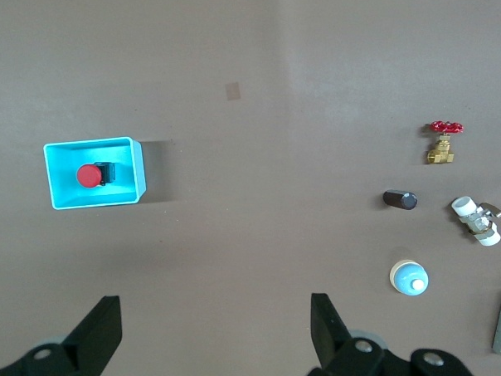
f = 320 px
Euclidean distance to the red button near (89, 174) from fingertips: 420 mm.
